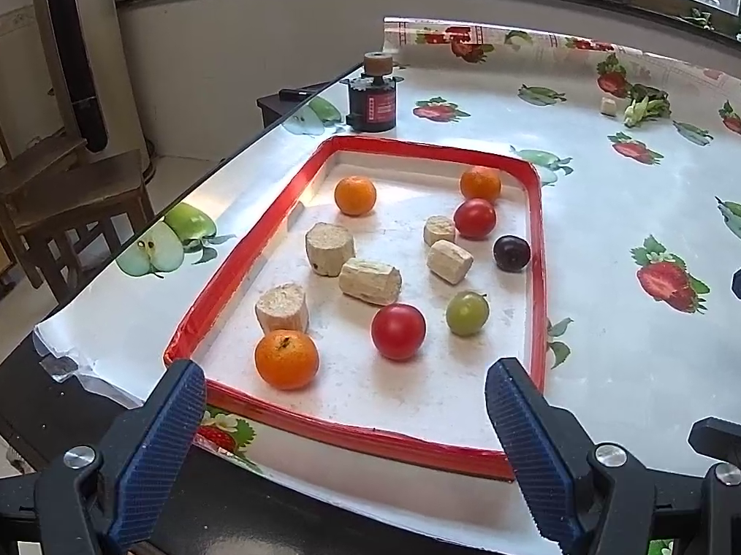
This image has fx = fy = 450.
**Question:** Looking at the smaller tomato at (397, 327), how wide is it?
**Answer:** 3.1 centimeters

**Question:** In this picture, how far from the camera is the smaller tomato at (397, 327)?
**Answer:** 25.0 centimeters

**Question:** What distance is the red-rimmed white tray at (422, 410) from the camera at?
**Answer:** 23.4 centimeters

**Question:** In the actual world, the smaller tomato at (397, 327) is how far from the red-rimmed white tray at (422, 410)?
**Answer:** 4.9 centimeters

